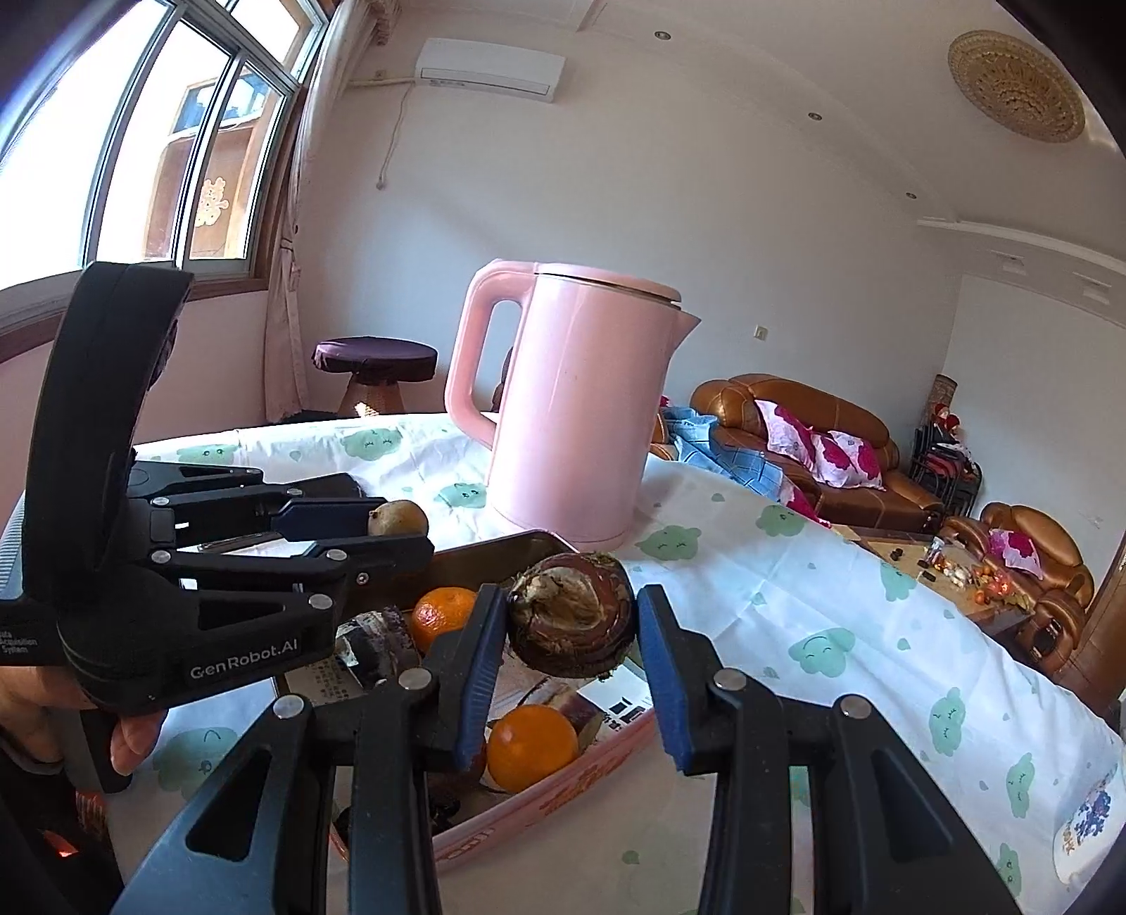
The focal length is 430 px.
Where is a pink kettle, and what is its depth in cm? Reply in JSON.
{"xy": [596, 344], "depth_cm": 30.0}
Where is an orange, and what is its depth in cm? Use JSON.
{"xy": [533, 741], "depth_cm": 14.2}
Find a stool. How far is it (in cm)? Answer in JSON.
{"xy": [377, 363], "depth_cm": 172.1}
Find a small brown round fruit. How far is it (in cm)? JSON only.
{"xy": [572, 611], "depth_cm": 10.7}
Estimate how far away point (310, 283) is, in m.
1.892
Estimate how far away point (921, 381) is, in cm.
304.4
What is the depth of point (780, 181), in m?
2.128
